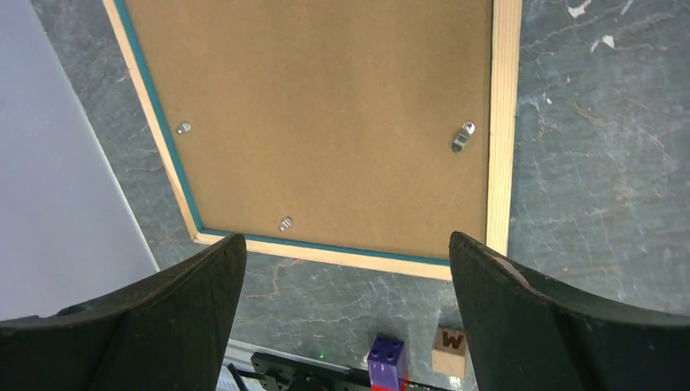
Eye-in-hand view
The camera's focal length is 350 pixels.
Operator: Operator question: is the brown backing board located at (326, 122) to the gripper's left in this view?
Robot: yes
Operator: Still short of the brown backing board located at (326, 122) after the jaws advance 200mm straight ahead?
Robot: no
